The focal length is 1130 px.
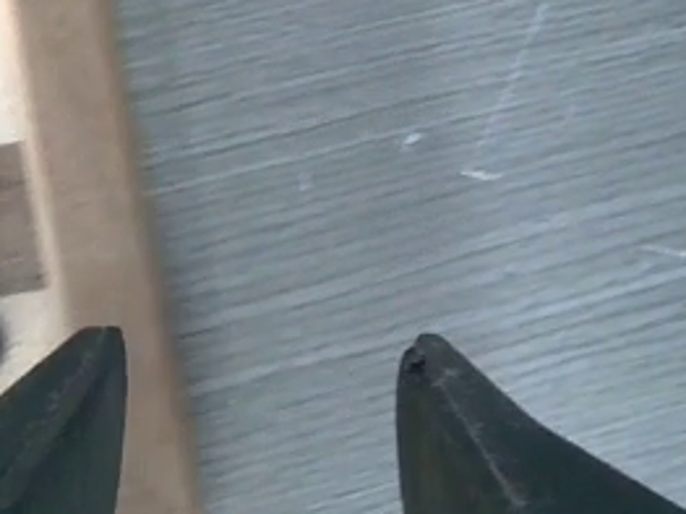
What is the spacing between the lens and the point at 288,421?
25.3 centimetres

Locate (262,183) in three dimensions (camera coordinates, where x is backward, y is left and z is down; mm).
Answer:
(-254, 19, -17)

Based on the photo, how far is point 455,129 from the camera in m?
0.26

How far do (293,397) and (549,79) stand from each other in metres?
0.09

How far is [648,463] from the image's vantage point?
26.4cm

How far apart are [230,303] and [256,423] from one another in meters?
0.03

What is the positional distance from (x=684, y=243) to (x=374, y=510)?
94 mm

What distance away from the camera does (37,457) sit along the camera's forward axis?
0.315 ft

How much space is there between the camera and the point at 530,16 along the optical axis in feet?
0.86

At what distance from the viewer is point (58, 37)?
0.22 meters

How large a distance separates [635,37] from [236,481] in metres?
0.14

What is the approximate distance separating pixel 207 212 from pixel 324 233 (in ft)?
0.09

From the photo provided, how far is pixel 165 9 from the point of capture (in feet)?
0.83

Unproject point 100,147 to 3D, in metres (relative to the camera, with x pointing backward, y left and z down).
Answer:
(-0.225, 0.049, -0.022)

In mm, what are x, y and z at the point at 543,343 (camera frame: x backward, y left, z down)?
(-261, -45, 19)

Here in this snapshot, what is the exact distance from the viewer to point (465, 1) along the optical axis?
26.2cm

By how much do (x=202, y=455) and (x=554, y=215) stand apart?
0.318 feet

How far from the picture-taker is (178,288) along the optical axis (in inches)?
9.88
